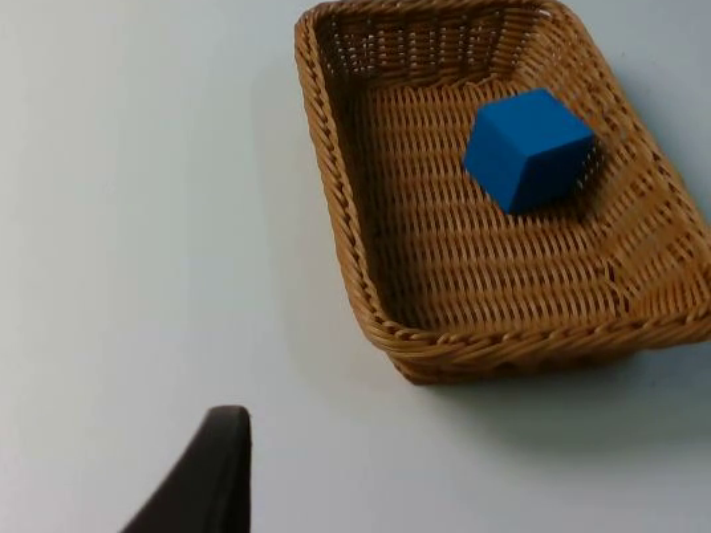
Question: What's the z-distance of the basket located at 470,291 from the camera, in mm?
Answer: Depth: 482 mm.

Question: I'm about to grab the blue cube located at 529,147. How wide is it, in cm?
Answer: I'd say 7.9 cm.

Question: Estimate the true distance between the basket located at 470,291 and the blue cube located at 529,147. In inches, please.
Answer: Straight line: 3.6 in.

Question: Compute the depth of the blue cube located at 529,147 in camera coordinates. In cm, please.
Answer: About 48.5 cm from the camera.

